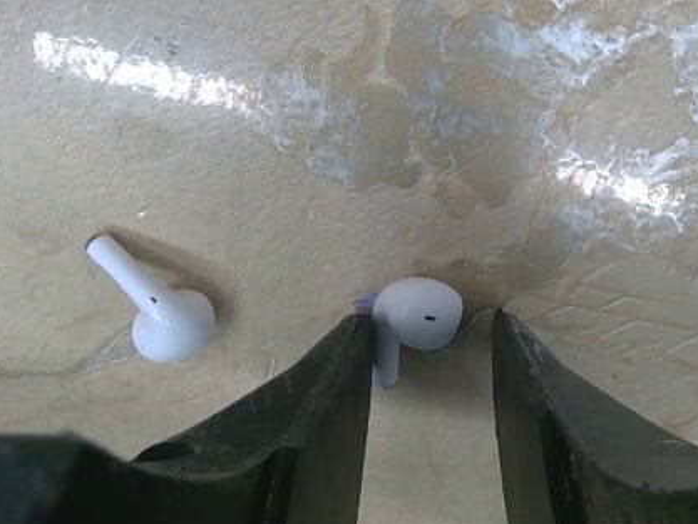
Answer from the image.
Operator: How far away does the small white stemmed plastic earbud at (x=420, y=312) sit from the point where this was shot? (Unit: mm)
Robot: It's roughly 144 millimeters from the lens.
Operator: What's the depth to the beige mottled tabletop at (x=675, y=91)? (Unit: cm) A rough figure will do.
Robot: Close to 12 centimeters.
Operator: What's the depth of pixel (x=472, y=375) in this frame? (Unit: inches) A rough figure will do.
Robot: About 6 inches from the camera.
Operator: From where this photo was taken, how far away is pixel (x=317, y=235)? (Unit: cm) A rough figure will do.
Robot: Around 14 centimeters.
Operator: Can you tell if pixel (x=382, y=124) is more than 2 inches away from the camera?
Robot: Yes
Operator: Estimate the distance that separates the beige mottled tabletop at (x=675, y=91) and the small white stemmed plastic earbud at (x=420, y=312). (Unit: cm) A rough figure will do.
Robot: About 7 centimeters apart.
